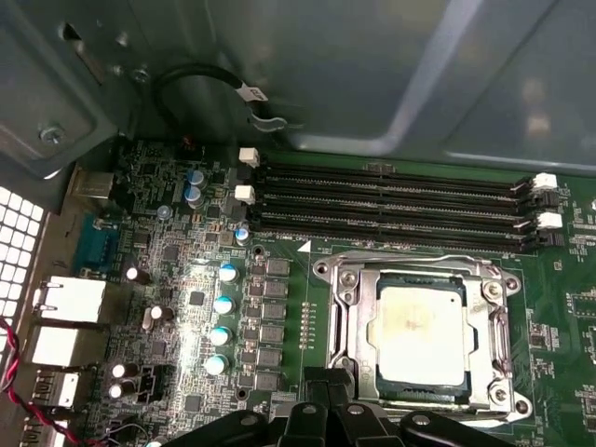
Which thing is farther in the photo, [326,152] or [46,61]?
[326,152]

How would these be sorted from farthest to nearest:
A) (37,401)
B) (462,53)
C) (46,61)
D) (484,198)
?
(484,198) → (37,401) → (462,53) → (46,61)

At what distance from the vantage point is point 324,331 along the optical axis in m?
0.17

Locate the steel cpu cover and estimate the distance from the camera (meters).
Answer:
[350,318], 0.170 meters

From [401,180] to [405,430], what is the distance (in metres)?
0.13

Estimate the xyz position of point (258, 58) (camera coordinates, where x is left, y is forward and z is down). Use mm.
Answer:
(15, 143, -66)

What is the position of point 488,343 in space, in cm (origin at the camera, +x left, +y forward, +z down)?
(-8.7, 16.7, 5.2)

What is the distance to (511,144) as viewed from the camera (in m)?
0.18

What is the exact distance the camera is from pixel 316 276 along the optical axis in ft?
0.59

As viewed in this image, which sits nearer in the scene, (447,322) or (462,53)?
(462,53)

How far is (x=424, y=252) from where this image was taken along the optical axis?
18.3cm

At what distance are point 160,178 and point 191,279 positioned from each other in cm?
5.7

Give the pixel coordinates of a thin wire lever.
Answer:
[410,259]

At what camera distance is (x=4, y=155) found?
12.2 centimetres

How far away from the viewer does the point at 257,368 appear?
16.5 cm

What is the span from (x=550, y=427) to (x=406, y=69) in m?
0.17

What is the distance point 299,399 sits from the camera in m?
0.16

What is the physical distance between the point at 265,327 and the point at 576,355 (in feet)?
0.48

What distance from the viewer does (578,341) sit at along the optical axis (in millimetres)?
175
